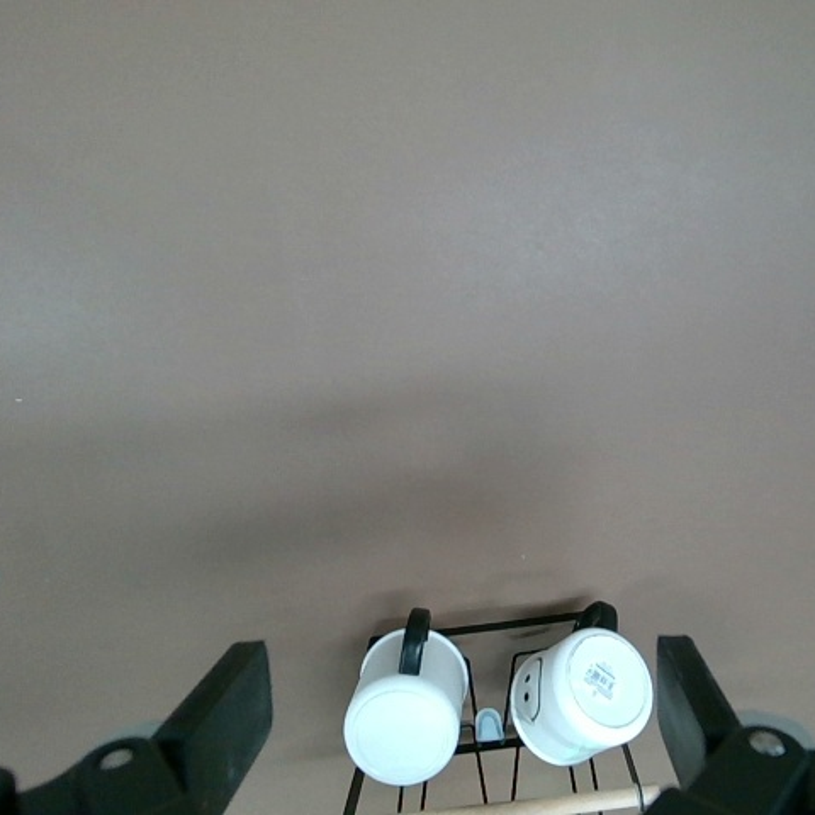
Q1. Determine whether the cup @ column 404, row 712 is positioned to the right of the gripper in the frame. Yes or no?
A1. No.

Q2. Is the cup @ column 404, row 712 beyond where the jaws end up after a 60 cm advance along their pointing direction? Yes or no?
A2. No.

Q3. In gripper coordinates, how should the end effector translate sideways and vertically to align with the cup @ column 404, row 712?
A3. 6.2 cm to the left, 19.7 cm down.

